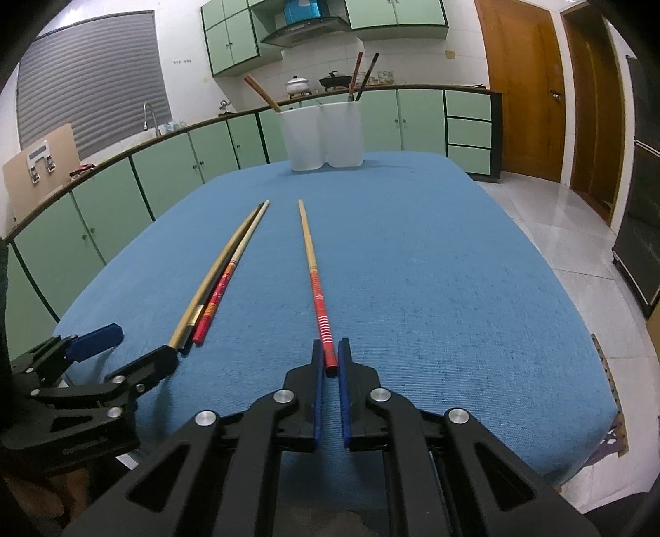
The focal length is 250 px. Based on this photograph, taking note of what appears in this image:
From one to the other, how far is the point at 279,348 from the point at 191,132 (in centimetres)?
191.3

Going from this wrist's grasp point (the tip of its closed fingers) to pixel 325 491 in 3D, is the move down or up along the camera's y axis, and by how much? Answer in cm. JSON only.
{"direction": "down", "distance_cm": 5.0}

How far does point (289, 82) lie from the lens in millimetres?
1841

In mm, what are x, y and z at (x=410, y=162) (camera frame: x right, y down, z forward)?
(146, -215, 408)

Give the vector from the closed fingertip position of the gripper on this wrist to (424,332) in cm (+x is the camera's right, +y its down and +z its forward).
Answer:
(5.1, -0.8, 0.3)

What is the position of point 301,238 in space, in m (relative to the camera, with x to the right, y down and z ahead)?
(-0.027, -0.039, 0.234)

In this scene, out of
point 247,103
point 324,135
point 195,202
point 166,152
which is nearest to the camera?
point 324,135

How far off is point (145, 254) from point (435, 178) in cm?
43.9

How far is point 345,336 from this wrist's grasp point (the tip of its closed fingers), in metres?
0.014

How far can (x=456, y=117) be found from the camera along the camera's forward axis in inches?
57.73

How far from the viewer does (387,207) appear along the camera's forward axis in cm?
26.1

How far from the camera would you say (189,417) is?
10.8 centimetres

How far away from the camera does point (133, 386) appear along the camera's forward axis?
0.091 meters

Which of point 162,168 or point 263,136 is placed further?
point 263,136

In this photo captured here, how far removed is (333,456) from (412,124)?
6.989ft

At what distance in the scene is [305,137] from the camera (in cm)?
40.5

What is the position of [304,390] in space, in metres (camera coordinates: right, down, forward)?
(-0.009, 0.039, 0.083)

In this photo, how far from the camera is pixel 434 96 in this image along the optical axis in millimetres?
1418

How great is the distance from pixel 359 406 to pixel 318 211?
235mm

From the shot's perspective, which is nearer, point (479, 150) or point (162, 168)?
point (162, 168)

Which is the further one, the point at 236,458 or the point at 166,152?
the point at 166,152

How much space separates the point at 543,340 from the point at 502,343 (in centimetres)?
3.1

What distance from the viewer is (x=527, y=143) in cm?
166.2

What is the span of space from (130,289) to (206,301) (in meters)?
0.144

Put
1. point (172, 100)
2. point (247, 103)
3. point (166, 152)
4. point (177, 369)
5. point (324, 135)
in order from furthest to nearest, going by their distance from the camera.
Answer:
1. point (247, 103)
2. point (172, 100)
3. point (166, 152)
4. point (324, 135)
5. point (177, 369)

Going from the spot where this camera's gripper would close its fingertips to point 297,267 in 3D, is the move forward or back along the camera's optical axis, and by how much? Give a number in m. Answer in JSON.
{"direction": "forward", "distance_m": 0.069}

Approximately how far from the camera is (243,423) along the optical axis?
0.062 m
